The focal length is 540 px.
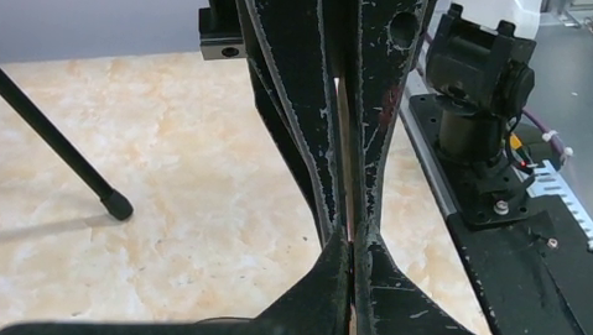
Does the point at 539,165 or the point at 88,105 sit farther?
the point at 88,105

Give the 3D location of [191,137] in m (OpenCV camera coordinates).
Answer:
(-0.107, -0.031, 0.569)

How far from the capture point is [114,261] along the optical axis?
45.3cm

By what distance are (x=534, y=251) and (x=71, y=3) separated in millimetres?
622

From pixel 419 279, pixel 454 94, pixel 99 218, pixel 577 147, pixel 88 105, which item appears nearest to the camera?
pixel 419 279

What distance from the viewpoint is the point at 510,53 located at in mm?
408

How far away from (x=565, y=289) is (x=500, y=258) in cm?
5.5

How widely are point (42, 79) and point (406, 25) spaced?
62.4 cm

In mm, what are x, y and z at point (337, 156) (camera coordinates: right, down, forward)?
(11, -3, 141)

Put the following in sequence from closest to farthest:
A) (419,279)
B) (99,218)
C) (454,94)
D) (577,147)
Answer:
(419,279) → (454,94) → (99,218) → (577,147)

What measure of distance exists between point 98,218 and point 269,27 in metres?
0.41

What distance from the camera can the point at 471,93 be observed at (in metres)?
0.44

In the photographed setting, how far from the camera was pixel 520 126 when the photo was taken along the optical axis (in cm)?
56.2

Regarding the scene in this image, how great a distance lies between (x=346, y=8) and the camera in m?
0.13

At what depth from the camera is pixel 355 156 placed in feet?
0.46

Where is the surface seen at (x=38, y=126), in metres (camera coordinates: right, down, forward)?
(-0.194, -0.031, 0.430)

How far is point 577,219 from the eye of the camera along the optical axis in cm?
46.1

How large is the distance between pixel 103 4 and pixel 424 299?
2.341 feet

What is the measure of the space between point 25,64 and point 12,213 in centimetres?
26.1

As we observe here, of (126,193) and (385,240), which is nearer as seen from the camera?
(385,240)

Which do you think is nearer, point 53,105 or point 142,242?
point 142,242

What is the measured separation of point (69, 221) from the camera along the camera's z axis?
48.6cm

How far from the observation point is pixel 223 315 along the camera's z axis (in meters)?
0.41
